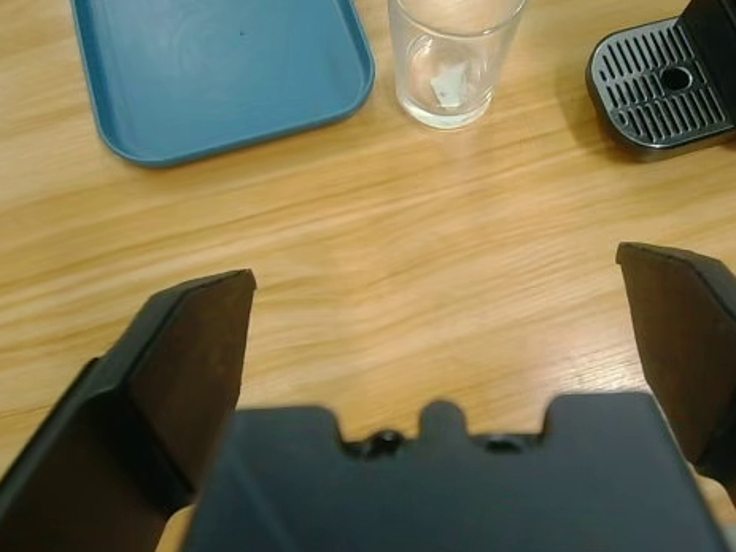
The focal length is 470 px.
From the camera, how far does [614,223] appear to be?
28.3 cm

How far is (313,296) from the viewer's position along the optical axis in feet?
0.929

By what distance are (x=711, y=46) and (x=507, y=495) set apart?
340 millimetres

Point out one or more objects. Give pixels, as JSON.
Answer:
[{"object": "glass", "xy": [453, 24]}]

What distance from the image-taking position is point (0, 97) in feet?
1.081

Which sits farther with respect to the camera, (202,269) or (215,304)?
(202,269)

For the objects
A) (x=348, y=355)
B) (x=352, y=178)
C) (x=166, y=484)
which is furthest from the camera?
(x=352, y=178)

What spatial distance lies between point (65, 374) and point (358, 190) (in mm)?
194

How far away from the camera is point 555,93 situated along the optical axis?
0.309m

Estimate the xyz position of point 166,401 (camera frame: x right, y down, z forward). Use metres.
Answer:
(-0.035, 0.022, 0.087)

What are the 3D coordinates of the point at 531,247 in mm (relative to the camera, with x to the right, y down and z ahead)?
(101, -18, 283)

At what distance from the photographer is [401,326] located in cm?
27.5

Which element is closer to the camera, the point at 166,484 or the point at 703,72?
the point at 166,484

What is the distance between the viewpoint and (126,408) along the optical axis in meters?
0.079

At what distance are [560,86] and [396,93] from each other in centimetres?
11.0

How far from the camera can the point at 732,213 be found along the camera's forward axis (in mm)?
280

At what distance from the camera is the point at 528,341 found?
0.878 feet

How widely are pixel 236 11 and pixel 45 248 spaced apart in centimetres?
19.0
